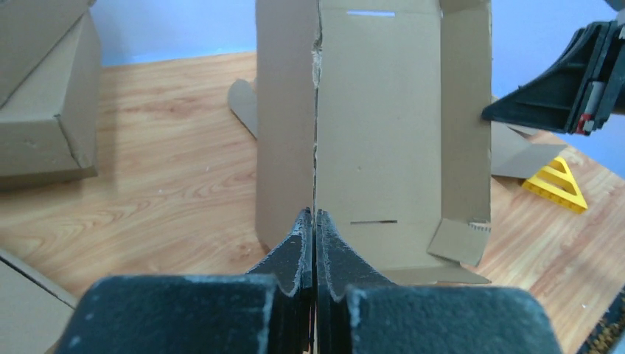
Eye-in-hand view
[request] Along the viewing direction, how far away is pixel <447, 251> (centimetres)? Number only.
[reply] 39.1
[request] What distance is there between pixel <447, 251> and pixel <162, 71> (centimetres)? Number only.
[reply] 54.3
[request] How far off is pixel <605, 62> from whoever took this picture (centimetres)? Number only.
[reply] 28.4
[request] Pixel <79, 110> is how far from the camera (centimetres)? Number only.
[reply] 31.1
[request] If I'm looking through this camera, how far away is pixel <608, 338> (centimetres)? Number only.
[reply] 36.5
